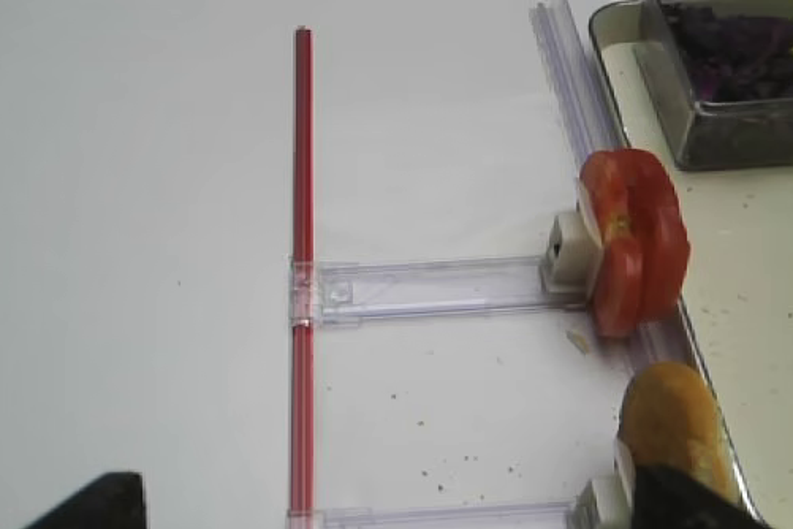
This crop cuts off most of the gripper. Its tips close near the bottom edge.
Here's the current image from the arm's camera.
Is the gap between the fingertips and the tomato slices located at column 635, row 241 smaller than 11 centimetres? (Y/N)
N
